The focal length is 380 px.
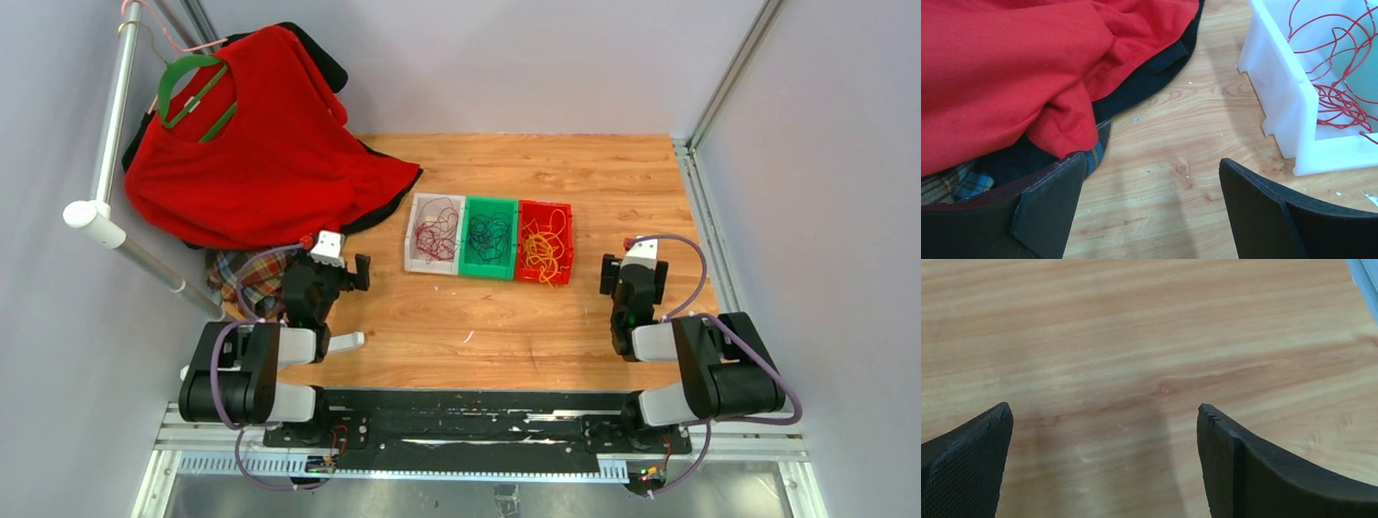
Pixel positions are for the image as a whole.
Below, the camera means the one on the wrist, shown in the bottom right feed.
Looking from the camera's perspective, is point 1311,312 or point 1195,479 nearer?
point 1195,479

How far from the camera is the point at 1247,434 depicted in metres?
0.115

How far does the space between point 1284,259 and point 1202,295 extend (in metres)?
0.065

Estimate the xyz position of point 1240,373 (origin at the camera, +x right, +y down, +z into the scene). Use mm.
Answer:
(48, -8, 207)

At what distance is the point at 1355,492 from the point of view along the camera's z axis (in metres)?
0.070

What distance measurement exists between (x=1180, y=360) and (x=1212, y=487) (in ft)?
0.277

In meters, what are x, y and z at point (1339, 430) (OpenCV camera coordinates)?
(0.101, 0.022, 0.214)

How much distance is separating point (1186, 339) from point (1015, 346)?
87mm

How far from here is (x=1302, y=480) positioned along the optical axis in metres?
0.080

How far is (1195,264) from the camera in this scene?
218 mm

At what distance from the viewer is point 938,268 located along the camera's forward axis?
0.577ft

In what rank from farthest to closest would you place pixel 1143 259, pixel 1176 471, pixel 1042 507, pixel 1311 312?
1. pixel 1311 312
2. pixel 1143 259
3. pixel 1176 471
4. pixel 1042 507

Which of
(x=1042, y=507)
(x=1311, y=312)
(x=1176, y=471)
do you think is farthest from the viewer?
(x=1311, y=312)

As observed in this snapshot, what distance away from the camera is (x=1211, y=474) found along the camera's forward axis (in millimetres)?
132

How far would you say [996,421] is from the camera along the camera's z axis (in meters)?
0.126

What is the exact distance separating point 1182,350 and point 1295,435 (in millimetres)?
73

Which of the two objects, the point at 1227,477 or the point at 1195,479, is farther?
the point at 1195,479

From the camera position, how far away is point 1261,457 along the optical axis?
0.095 metres

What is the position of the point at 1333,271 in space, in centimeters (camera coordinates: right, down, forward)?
(11.6, -7.4, 24.6)

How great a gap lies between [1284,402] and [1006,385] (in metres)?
0.142

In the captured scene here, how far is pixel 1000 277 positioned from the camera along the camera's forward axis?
0.603 ft

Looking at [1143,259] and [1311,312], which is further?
[1311,312]

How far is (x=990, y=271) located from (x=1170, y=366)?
102mm
